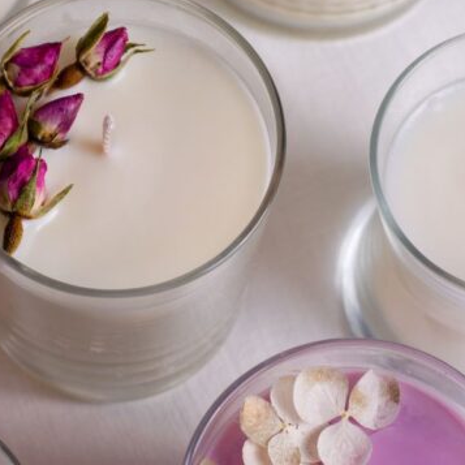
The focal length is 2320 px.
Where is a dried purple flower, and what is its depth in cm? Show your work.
Position in the image: (24, 186)
Endpoints: (12, 155), (35, 218)
Span in pixels = √((35 - 12)² + (218 - 155)²) = 67 px
True span ≈ 1.6 cm
Depth = focal length · true span / span in pixels = 2320 · 1.6 / 67 = 55.4 cm
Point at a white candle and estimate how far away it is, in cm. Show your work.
Position in the image: (149, 172)
Endpoints: (55, 276), (235, 76)
Span in pixels = √((235 - 55)² + (276 - 76)²) = 269 px
True span ≈ 6.5 cm
Depth = focal length · true span / span in pixels = 2320 · 6.5 / 269 = 56.1 cm
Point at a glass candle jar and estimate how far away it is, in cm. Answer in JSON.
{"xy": [125, 189], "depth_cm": 55.7}
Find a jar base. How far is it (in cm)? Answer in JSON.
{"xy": [379, 328], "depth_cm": 58.8}
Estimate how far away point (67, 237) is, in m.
0.551
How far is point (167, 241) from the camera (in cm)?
55.0
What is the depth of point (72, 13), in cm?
58.0
